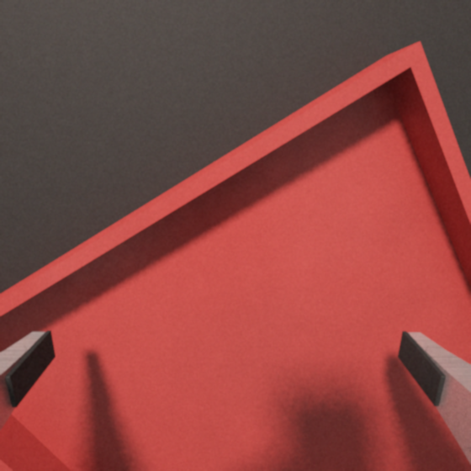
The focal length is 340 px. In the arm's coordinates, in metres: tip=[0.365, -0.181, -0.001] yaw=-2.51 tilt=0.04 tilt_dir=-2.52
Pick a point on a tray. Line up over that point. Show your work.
Tray: pixel (264, 302)
Where the gripper would land: (226, 308)
Offset right in the image ≈ 0.013 m
Offset up in the image ≈ 0.001 m
Image right, in the arm's axes = (cos(yaw), sin(yaw)) = (cos(-2.51), sin(-2.51)) = (-0.807, -0.590)
Image up, in the arm's axes = (-sin(yaw), cos(yaw)) = (0.590, -0.807)
Move = offset right * image right + offset up * image up = 0.013 * (-0.807, -0.590) + 0.001 * (0.590, -0.807) = (-0.010, -0.008) m
New position = tip + move = (0.365, -0.181) + (-0.010, -0.008) = (0.355, -0.189) m
Distance to move = sqrt((-0.010)^2 + (-0.008)^2) = 0.013 m
Lined up already (within 0.02 m)? 0.013 < 0.02, so yes
